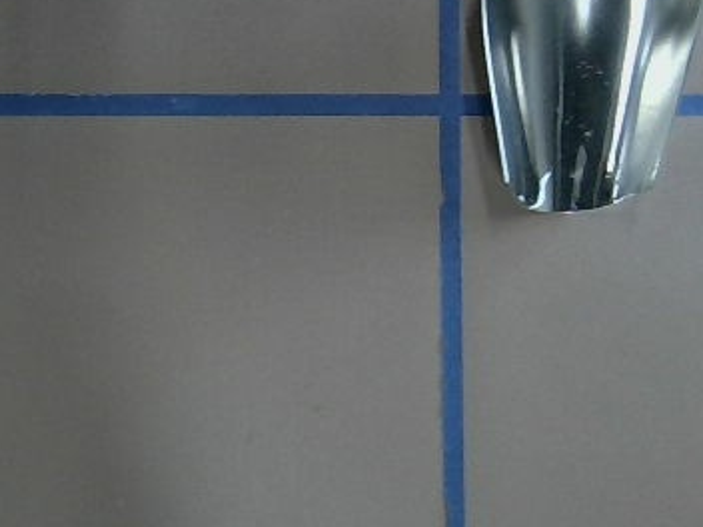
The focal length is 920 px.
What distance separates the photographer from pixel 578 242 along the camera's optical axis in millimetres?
430

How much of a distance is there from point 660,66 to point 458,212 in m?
0.104

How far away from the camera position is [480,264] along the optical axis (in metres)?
0.424

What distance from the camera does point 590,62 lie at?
39.4cm

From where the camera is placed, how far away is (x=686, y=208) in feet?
1.434

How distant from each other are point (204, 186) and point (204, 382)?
3.42 inches

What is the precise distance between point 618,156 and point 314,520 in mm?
207

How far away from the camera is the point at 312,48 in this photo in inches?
16.10

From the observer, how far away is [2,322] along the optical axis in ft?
1.291

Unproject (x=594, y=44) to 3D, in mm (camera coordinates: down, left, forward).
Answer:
(-92, -101, 392)

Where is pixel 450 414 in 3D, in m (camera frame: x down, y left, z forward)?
(0.068, -0.044, 0.425)

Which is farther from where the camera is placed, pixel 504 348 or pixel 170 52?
pixel 504 348

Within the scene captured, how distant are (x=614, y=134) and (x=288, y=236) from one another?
0.480 ft

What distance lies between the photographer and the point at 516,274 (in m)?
0.427

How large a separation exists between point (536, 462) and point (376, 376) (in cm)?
8.3

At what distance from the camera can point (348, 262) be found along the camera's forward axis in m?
0.416

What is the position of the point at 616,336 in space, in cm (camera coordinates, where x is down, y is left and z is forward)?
(3.3, -12.0, 43.5)

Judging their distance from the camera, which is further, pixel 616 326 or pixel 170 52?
pixel 616 326

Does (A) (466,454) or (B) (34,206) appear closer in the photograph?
(B) (34,206)

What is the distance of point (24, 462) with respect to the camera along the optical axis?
0.397 meters

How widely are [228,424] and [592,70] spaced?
0.218 meters
